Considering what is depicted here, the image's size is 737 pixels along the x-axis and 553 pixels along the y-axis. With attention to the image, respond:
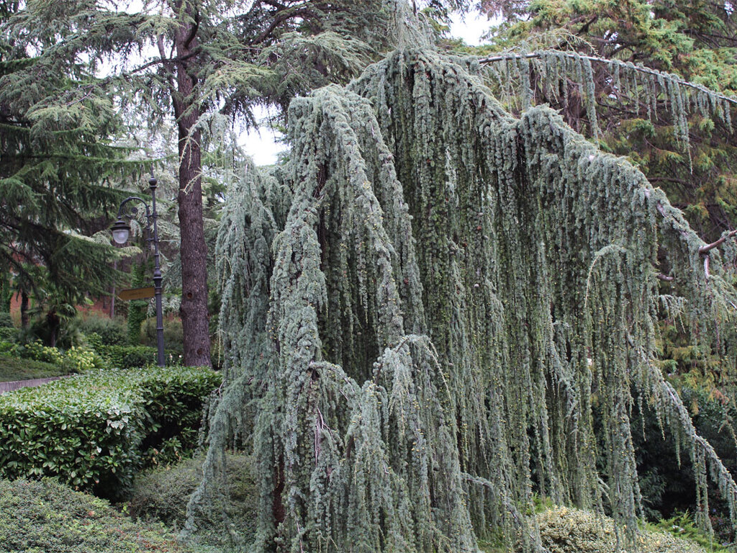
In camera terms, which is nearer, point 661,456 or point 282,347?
point 282,347

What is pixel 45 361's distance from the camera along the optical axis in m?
17.8

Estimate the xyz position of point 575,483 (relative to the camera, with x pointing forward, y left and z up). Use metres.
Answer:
(3.53, -1.19, -1.19)

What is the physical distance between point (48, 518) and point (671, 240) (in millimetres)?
4867

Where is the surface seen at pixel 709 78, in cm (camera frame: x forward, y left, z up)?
(974, -539, 313)

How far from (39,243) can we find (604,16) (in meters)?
13.5

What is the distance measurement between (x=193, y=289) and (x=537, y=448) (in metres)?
8.73

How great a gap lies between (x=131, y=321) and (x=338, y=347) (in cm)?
2323

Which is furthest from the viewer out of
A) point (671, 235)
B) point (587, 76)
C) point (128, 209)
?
point (128, 209)

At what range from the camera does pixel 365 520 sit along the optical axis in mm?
2817

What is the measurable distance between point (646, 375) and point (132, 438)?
17.0 ft

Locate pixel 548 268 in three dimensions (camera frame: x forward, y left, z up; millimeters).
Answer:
(3225, -939, 43)

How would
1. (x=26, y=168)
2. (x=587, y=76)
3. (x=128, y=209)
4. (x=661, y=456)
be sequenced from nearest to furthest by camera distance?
(x=587, y=76) → (x=661, y=456) → (x=26, y=168) → (x=128, y=209)

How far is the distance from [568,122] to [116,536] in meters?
9.20

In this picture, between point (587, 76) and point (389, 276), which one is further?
point (587, 76)

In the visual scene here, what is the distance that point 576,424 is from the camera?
3282mm

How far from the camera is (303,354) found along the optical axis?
10.2 feet

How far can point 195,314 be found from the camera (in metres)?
11.0

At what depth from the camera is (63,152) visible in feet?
46.8

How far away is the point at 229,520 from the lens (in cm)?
441

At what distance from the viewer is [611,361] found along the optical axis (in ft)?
9.57

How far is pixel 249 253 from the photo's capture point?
151 inches
